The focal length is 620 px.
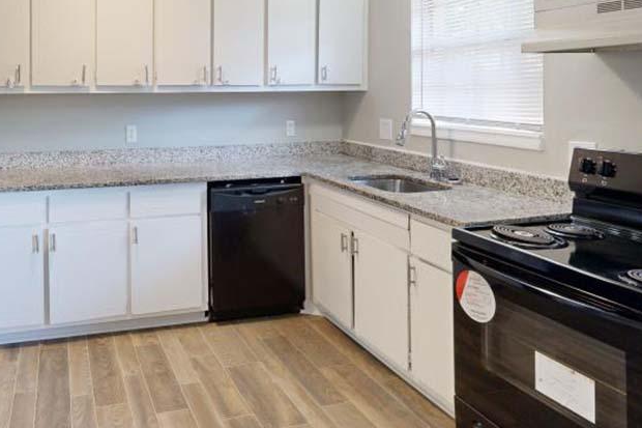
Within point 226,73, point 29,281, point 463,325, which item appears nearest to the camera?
point 463,325

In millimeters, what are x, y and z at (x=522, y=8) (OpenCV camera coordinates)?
(917, -952, 2900)

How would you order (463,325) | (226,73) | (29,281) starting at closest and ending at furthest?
(463,325) < (29,281) < (226,73)

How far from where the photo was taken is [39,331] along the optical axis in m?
3.30

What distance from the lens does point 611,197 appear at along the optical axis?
2.28m

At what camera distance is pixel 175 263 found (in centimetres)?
350

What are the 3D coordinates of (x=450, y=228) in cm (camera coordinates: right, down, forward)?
(48, 4, 242)

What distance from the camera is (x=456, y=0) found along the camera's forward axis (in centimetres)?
333

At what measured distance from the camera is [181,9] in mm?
3618

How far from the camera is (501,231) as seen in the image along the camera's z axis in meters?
2.17

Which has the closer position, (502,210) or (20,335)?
(502,210)

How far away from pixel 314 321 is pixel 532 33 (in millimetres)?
1961

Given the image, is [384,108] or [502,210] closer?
[502,210]

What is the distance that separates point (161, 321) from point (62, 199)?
0.91 meters

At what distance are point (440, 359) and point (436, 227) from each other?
21.0 inches

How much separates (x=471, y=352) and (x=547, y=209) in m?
0.74

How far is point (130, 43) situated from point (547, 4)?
2326mm

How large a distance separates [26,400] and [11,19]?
2.03 metres

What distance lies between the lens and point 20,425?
247 centimetres

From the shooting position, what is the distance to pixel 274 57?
12.8 feet

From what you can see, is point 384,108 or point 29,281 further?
point 384,108

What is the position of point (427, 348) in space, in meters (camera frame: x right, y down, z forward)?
(0.42, 0.54, 2.71)

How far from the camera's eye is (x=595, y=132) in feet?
8.34
